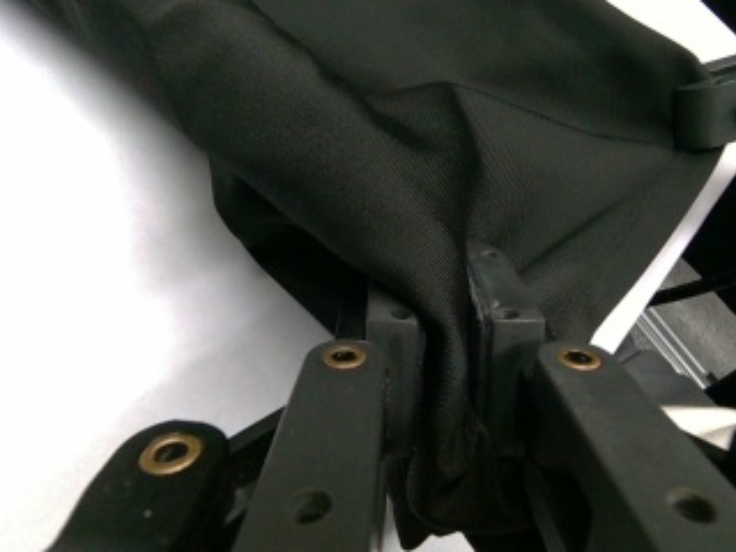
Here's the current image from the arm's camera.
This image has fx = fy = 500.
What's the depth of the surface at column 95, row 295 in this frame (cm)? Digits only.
13.0
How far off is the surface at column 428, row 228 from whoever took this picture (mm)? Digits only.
100
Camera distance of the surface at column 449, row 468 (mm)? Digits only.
87
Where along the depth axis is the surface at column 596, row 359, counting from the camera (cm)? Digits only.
7.3
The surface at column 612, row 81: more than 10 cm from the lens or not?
yes
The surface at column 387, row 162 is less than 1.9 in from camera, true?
no
